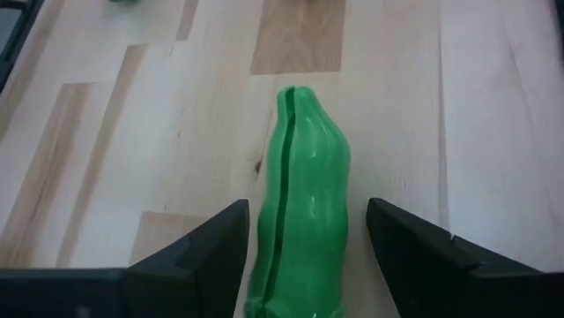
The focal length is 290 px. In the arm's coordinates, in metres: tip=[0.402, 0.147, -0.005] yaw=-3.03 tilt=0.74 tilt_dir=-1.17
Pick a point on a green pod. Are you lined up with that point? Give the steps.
Green pod: at (302, 191)
Going straight down, the gripper lands at: (311, 209)
Offset right in the image ≈ 0.000 m
Offset up in the image ≈ 0.002 m
Image right, in the arm's axes = (cos(yaw), sin(yaw)) = (cos(-3.03), sin(-3.03)) = (-0.994, -0.111)
Image up, in the arm's axes = (-sin(yaw), cos(yaw)) = (0.111, -0.994)
Move = offset right * image right + offset up * image up = 0.000 * (-0.994, -0.111) + 0.002 * (0.111, -0.994) = (0.000, -0.002) m
Target = tip + move = (0.402, 0.147) + (0.000, -0.002) = (0.402, 0.145) m
Length of the move = sqrt(0.000^2 + (-0.002)^2) = 0.002 m
Lined up (within 0.02 m)? 0.002 < 0.02, so yes
